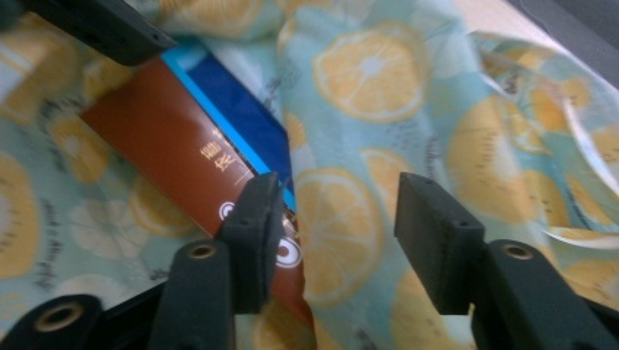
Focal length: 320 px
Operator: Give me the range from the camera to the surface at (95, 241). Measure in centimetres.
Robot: 16.6 cm from the camera.
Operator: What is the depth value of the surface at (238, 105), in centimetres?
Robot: Approximately 16.0 cm.
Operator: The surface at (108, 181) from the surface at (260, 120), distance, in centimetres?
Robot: I get 9.6 cm.
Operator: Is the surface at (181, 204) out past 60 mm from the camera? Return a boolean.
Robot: true
